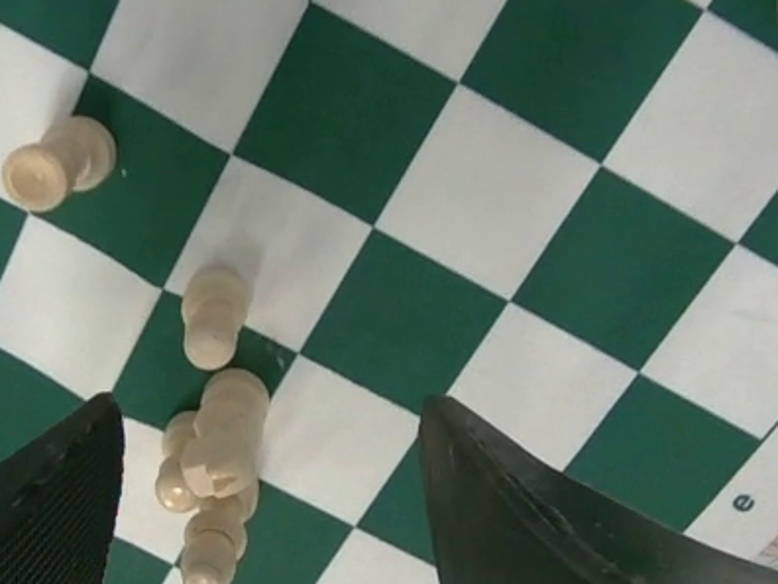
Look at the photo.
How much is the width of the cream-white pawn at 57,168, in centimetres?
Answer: About 1.3 centimetres.
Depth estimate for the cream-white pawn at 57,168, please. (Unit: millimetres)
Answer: Looks like 167 millimetres.
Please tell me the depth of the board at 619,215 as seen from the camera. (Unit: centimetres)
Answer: About 19.1 centimetres.
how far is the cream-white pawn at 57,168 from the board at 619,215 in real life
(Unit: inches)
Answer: It comes to 4.8 inches.
